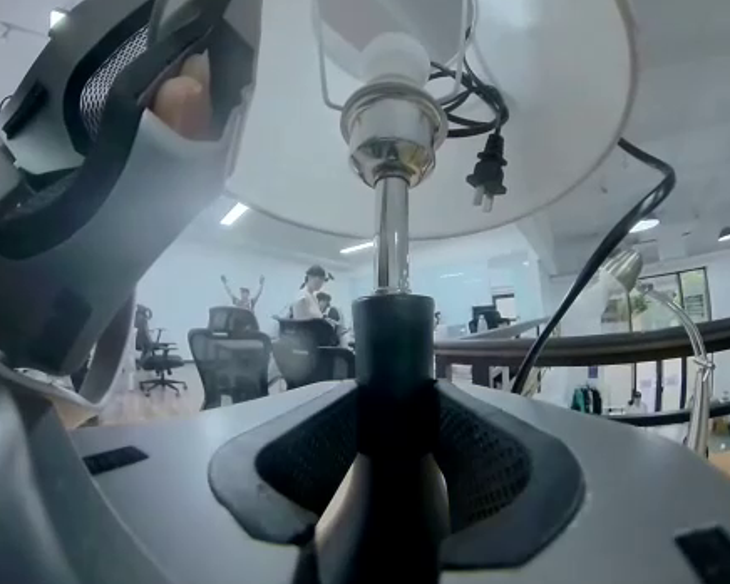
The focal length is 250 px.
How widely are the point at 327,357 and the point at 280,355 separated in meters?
0.300

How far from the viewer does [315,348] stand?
1.219 meters

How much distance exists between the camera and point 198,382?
362.0 cm

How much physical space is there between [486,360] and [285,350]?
0.978 metres

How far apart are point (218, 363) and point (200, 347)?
5.56 inches

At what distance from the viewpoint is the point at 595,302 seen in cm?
29.3

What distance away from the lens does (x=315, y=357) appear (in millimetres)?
1231

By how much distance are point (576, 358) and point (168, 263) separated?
19.725 ft

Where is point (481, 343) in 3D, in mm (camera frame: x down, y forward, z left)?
(170, 745, -361)

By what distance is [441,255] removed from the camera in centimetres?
568.7

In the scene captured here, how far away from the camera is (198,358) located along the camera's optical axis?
135.2 cm

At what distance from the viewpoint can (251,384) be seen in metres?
1.394

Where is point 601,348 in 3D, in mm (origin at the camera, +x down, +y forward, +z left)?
(167, 488, -595)

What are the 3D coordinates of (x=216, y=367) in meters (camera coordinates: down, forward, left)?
(0.442, 1.360, 0.845)

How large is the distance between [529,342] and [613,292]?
1.398 ft

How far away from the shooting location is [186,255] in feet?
15.319

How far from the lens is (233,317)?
1.402 m
